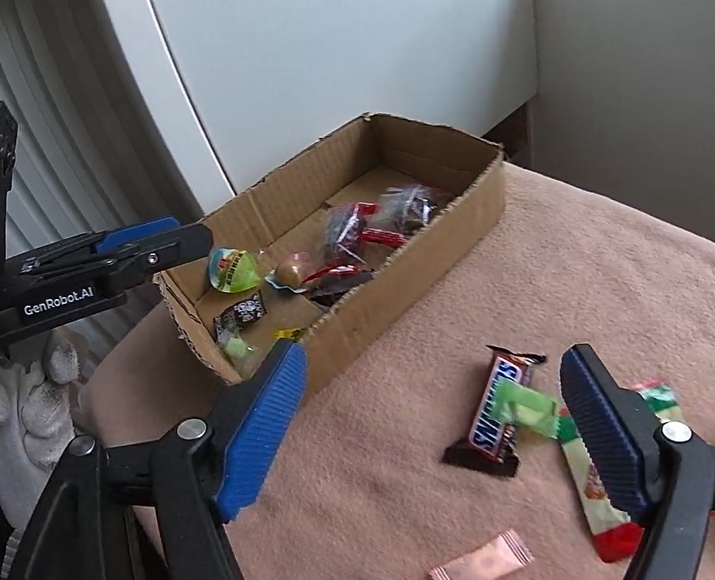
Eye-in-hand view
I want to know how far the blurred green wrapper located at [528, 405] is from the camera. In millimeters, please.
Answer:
201
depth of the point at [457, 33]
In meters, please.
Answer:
0.489
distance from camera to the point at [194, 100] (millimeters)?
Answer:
326
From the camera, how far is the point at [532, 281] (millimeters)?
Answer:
272
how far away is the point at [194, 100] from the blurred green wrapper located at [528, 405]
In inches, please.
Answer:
14.0
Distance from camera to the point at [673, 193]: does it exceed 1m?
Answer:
No
